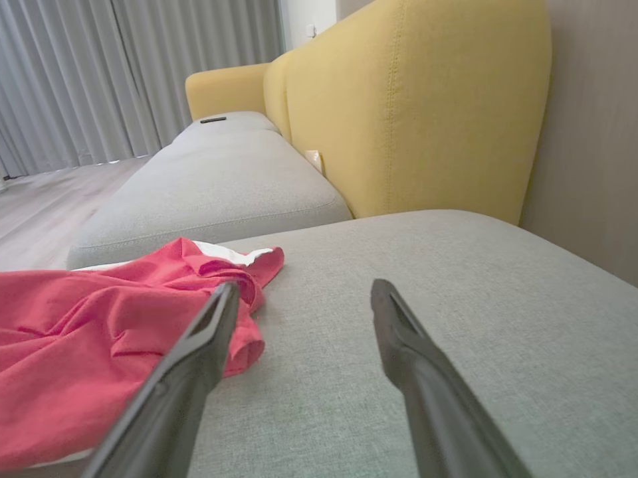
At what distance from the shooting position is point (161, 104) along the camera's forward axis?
3315mm

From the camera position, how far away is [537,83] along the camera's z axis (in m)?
0.550

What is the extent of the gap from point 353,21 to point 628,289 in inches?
24.67

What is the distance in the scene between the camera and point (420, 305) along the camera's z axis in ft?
0.882

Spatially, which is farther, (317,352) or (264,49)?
(264,49)

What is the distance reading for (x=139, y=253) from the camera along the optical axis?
1.873 feet

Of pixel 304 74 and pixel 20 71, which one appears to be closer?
pixel 304 74

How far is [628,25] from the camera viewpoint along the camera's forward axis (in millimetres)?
455

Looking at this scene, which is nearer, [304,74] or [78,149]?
[304,74]

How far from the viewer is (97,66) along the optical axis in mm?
3044

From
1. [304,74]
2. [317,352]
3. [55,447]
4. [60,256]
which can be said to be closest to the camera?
[55,447]

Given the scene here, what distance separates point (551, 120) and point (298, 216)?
1.533 ft

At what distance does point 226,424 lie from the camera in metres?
0.178

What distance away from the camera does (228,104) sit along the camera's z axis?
265.9 cm

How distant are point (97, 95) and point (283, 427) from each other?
12.951ft

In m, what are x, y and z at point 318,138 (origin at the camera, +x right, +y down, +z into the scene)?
(-0.002, -0.285, 0.959)

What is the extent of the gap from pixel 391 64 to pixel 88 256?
0.599m

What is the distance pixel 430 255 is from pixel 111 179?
291.0cm

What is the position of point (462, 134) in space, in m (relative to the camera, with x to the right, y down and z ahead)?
(0.234, -0.170, 0.561)

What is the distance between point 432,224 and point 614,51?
367mm

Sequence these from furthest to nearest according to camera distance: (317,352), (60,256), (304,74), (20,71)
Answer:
(20,71) > (60,256) > (304,74) > (317,352)

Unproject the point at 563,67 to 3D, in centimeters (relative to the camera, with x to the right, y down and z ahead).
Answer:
(39.3, -27.6, 55.5)

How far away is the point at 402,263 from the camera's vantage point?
1.090 feet
